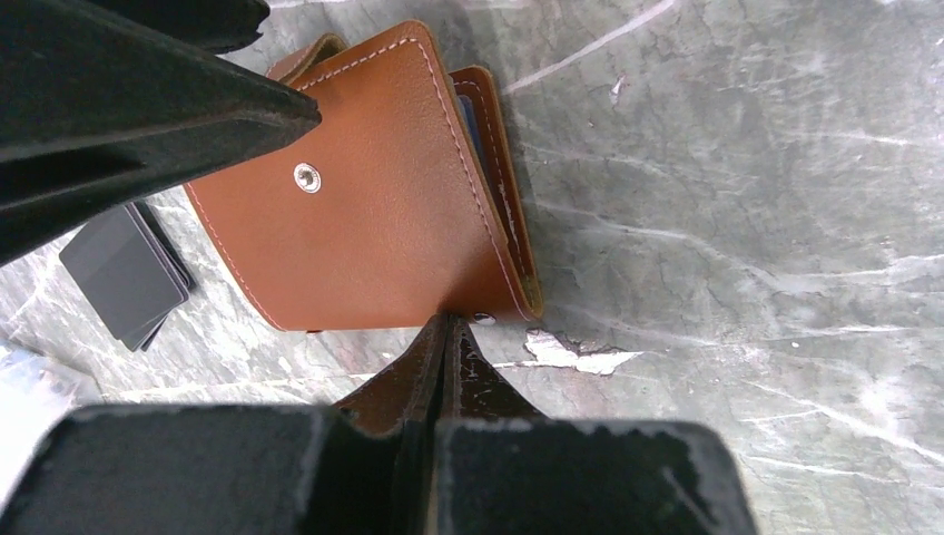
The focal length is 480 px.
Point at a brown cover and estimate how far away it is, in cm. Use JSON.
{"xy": [387, 250], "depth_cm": 14.1}
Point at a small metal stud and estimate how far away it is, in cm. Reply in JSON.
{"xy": [306, 173], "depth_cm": 13.7}
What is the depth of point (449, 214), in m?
0.127
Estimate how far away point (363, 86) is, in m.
0.118
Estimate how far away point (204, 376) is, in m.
0.251
